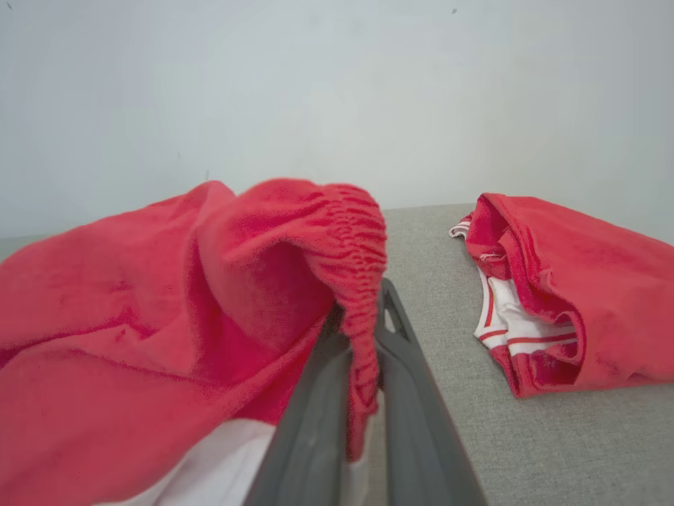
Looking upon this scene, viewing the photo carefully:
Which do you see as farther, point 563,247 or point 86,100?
point 86,100

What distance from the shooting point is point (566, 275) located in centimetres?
21.7

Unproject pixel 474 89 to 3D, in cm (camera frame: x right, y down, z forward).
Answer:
(20.2, -24.0, 49.6)

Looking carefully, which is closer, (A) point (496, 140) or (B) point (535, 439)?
(B) point (535, 439)

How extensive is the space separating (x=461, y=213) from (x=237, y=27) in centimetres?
37.7

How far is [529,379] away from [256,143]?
0.498 metres

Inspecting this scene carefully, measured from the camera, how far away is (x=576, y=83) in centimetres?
48.2

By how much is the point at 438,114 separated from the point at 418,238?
10.66 inches

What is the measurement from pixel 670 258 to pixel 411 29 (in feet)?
1.352

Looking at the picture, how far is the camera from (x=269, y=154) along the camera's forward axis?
1.837 feet

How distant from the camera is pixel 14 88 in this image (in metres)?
0.526

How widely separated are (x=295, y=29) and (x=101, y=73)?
0.274m

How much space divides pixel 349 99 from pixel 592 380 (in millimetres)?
471

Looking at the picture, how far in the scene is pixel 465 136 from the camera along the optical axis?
1.742 ft

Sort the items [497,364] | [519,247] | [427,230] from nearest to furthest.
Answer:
[497,364] < [519,247] < [427,230]

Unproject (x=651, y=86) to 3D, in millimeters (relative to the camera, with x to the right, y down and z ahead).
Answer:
(484, -261, 475)

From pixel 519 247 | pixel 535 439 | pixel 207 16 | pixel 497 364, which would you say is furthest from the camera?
pixel 207 16

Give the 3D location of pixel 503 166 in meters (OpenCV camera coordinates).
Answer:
(0.278, -0.145, 0.550)

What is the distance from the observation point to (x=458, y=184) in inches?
22.44

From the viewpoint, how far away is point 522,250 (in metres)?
0.247

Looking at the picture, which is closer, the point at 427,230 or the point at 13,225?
the point at 427,230

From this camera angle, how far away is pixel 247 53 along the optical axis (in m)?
0.492

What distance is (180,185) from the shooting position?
1.936 ft
